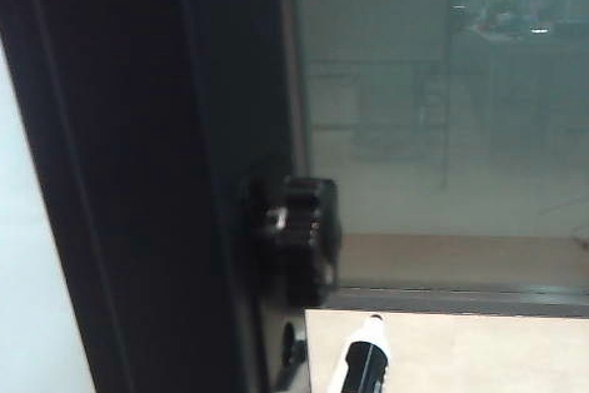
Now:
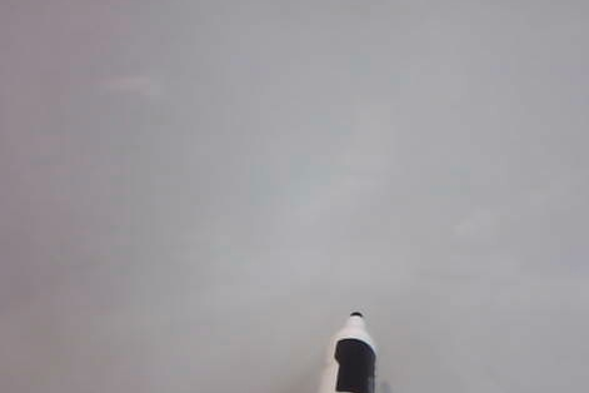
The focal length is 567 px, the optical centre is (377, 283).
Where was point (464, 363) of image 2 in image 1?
out of view
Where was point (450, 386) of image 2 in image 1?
out of view
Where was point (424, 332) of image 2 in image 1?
out of view
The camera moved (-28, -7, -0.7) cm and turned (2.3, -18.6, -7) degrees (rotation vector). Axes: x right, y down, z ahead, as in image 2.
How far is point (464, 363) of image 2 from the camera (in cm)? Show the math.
In image 1: out of view, so can't triangulate
Depth by eye ≈ 23.6 cm
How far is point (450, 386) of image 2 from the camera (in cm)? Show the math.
In image 1: out of view, so can't triangulate
Depth by eye ≈ 23.8 cm
